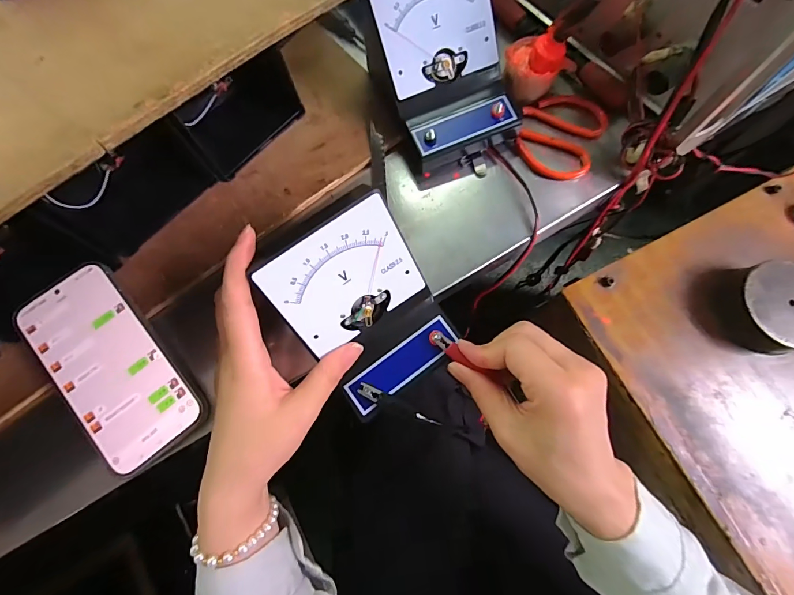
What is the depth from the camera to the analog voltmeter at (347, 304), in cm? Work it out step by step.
Opposite edges: (309, 230), (424, 373)
Real size across the view: about 12.2 cm
Size in the image = sqrt((424 - 309)^2 + (373 - 230)^2) = 184 px
Focal length: about 380 px
Depth = focal length * real size / size in the image = 380 * 12.2 / 184 = 25.2 cm
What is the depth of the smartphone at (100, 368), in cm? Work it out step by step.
Opposite edges: (57, 283), (168, 446)
Real size across the view: about 14.8 cm
Size in the image = sqrt((168 - 57)^2 + (446 - 283)^2) = 197 px
Depth = focal length * real size / size in the image = 380 * 14.8 / 197 = 28.5 cm
